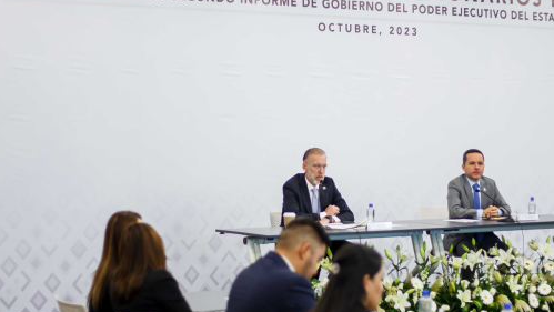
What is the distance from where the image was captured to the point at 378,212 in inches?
326

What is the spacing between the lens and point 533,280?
507 centimetres

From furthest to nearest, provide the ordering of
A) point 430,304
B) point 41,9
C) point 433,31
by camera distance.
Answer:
point 433,31 → point 41,9 → point 430,304

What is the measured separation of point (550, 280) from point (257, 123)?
332 cm

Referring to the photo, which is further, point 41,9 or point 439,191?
point 439,191

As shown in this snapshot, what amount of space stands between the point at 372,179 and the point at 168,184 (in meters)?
1.89

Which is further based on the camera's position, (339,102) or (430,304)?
(339,102)

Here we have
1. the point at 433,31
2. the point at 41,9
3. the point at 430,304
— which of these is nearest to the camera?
the point at 430,304

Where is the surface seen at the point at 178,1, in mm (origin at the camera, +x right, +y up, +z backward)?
(-811, 1269, -7577)

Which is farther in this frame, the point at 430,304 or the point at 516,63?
the point at 516,63

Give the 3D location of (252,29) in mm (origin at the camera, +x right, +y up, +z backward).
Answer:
(-208, 1080, -7841)

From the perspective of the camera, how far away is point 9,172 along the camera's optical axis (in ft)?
23.1

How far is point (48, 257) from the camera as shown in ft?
23.7

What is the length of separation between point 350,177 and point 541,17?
8.71 ft

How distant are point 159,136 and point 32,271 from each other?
1450mm

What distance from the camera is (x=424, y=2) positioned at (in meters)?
8.49

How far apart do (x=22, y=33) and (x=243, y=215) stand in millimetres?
2320

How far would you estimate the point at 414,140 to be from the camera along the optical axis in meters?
8.43

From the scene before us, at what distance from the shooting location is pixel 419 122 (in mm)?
8454

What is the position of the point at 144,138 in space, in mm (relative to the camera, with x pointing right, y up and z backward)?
(-1067, 144, -7458)

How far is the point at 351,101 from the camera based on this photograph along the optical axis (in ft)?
26.9

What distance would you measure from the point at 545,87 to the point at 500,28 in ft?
2.52

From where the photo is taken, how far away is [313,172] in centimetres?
726
